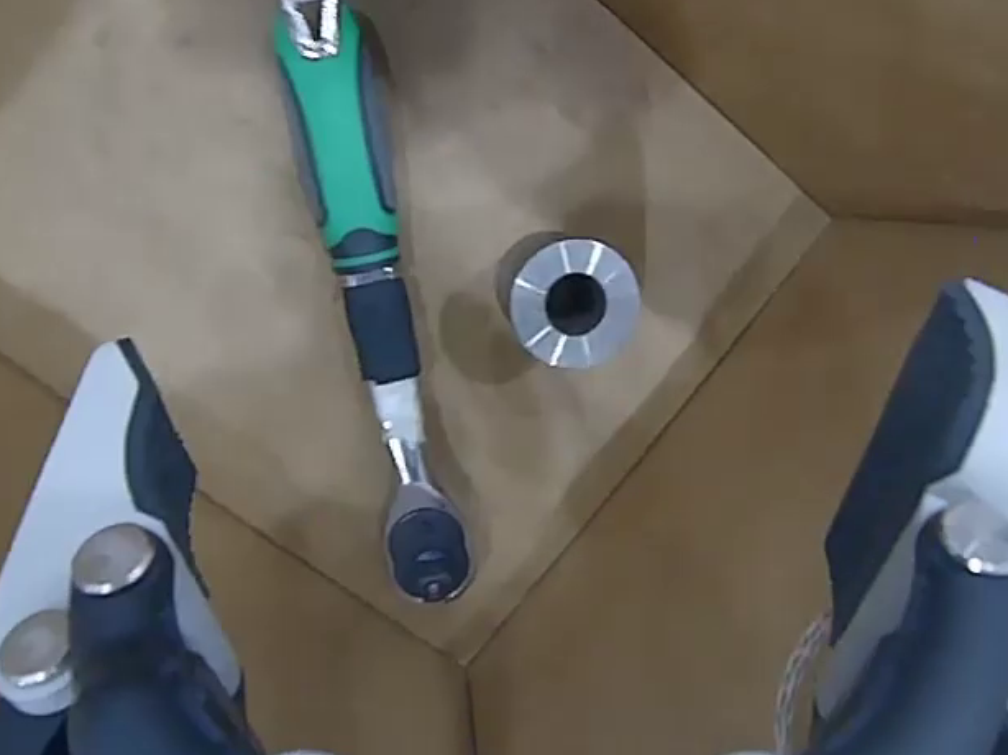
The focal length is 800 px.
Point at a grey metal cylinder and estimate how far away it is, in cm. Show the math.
Pixel: (570, 301)
Endpoints: (503, 302), (639, 302)
Size in the image = 639 − 503 = 136 px
Physical size ≈ 4.3 cm
Depth = focal length × physical size / size in the image = 800 × 4.3 / 136 = 25.3 cm
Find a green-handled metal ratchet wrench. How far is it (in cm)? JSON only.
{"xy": [337, 115], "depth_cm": 24.2}
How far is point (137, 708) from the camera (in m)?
0.071
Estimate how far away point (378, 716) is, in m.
0.242
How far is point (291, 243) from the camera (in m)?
0.271
